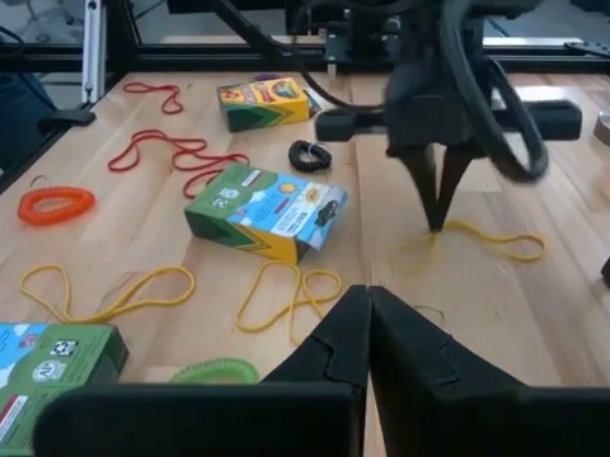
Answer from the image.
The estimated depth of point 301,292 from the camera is 11.5 inches.
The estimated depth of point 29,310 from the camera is 11.5 inches.
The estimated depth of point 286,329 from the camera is 10.6 inches.
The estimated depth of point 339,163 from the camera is 16.6 inches.
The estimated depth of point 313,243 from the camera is 11.6 inches.
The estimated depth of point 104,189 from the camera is 15.8 inches.
